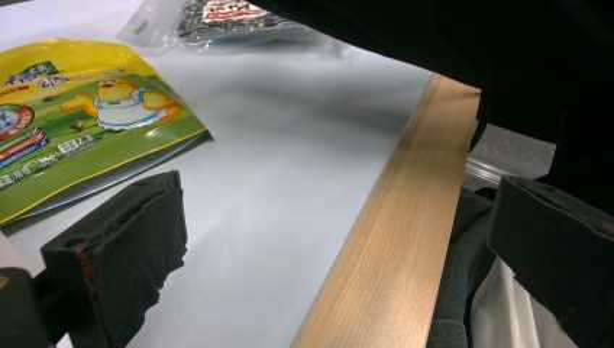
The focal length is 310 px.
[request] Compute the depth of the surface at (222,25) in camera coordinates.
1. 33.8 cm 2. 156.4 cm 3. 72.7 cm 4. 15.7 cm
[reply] 1
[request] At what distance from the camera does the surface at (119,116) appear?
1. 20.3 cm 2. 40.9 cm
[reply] 1
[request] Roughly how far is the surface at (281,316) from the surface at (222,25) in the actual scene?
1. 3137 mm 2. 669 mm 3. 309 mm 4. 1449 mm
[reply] 3
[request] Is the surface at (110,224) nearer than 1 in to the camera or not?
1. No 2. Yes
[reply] 1
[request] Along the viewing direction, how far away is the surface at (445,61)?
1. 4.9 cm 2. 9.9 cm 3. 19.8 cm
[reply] 3
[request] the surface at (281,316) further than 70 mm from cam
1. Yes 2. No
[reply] 1
